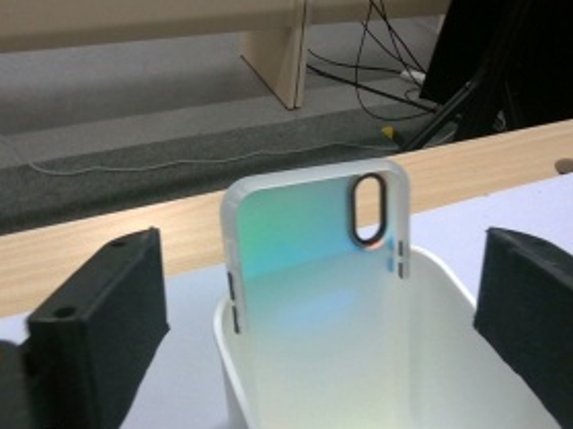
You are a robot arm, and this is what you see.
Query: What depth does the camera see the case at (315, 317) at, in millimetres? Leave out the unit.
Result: 184
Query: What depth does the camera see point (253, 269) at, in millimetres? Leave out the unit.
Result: 163
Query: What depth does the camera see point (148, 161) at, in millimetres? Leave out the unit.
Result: 1408
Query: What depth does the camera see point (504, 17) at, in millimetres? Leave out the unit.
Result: 1244
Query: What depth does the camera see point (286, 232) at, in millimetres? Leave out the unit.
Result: 162
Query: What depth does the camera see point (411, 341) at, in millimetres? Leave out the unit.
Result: 201
